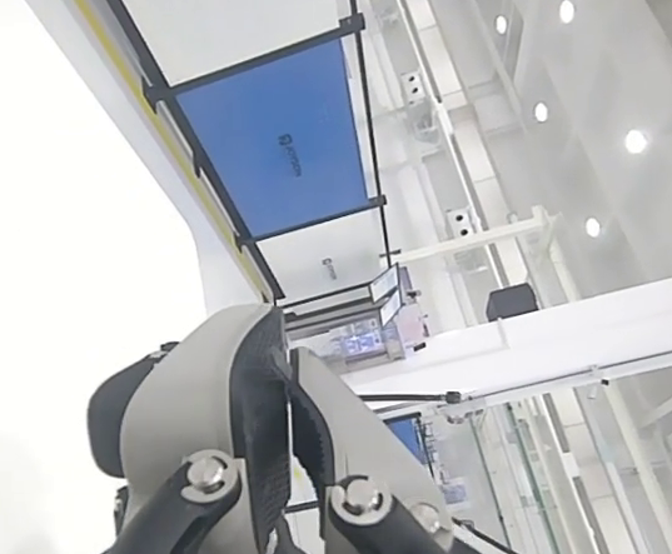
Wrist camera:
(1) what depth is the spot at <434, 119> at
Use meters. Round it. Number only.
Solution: 6.4
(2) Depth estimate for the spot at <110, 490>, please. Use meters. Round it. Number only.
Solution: 0.4
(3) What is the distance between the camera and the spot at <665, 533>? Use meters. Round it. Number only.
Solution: 4.9
